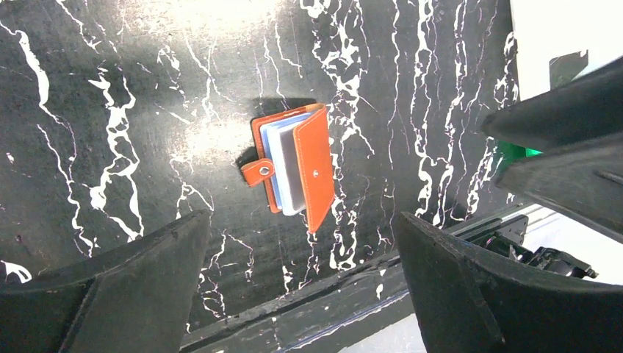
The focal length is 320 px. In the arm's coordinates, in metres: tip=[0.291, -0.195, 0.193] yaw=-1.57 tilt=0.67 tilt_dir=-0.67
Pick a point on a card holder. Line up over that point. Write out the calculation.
Card holder: at (310, 132)
Going straight down, the gripper lands at: (220, 138)
Offset right in the image ≈ 0.070 m
Offset up in the image ≈ 0.008 m
Image right, in the arm's axes = (cos(yaw), sin(yaw)) = (cos(-1.57), sin(-1.57)) = (0.001, -1.000)
Image up, in the arm's axes = (-sin(yaw), cos(yaw)) = (1.000, 0.001)
Move = offset right · image right + offset up · image up = 0.070 · (0.001, -1.000) + 0.008 · (1.000, 0.001) = (0.008, -0.070) m
Goal = tip + move = (0.291, -0.195) + (0.008, -0.070) = (0.299, -0.265) m
Length of the move = √(0.008² + (-0.070)²) = 0.070 m
Lined up to begin with (within 0.02 m)? 0.070 ≥ 0.02, so no
